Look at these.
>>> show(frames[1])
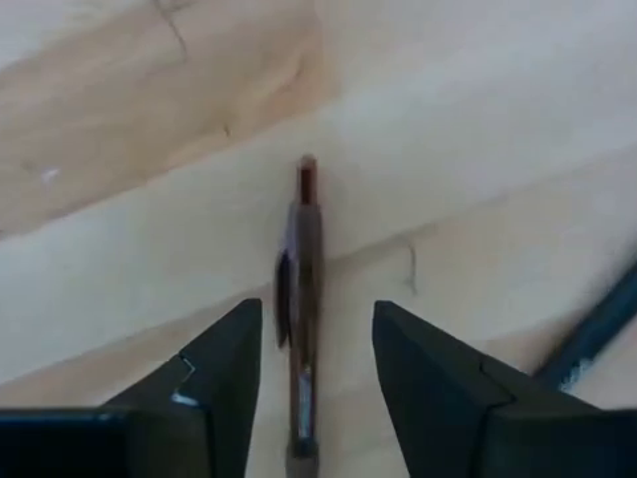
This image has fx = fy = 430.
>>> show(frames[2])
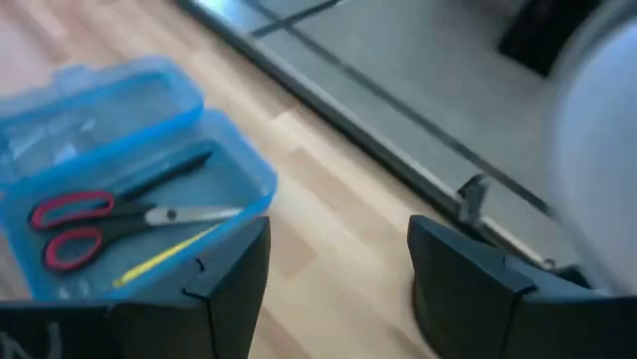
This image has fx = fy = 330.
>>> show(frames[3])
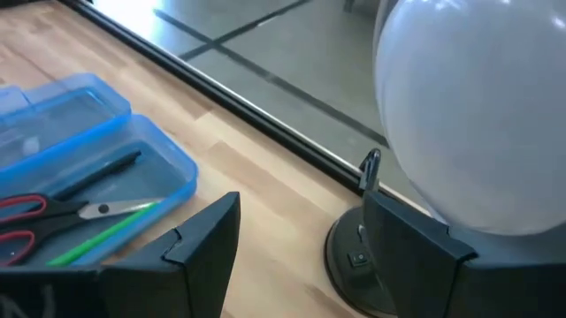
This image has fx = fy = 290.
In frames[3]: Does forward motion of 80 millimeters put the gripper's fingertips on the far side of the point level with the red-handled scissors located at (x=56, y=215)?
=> No
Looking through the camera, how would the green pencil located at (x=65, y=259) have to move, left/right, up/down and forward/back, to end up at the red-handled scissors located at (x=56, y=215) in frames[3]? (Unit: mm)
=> Left by 39 millimeters, up by 31 millimeters, forward by 38 millimeters
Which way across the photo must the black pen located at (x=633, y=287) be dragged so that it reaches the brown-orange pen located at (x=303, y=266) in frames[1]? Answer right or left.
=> Left
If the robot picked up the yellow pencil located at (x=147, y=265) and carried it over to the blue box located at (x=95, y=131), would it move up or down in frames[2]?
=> Up
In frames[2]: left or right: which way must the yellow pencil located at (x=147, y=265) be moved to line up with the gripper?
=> Right
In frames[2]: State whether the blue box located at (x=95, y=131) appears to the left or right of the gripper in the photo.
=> Left
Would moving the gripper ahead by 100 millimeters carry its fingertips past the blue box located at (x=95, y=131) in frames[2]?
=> No
